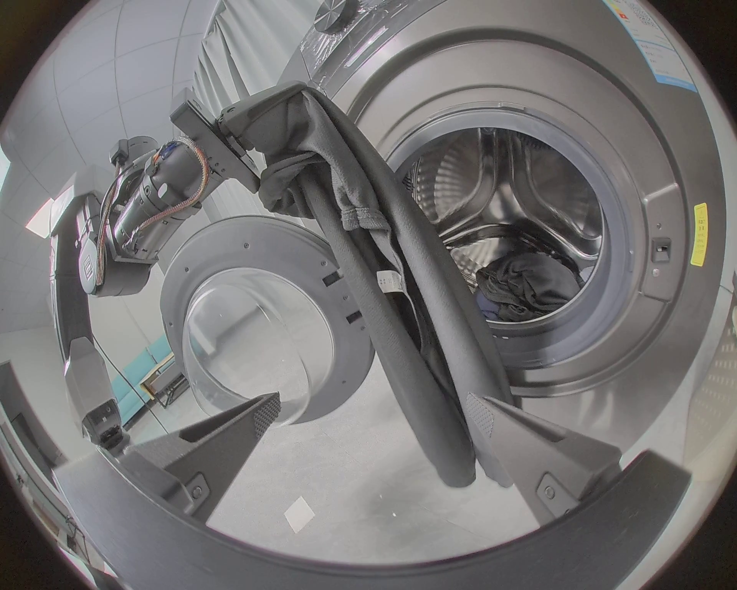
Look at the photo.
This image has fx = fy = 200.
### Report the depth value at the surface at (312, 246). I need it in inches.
It's 12.1 inches away.

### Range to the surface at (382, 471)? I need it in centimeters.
43.9 centimeters.

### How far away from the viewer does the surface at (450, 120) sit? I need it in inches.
The surface at (450, 120) sits about 5.5 inches away.

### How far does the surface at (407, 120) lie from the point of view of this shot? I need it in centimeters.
Estimated at 16.6 centimeters.

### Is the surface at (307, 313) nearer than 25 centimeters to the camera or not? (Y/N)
N.

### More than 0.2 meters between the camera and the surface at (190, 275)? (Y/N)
Y.

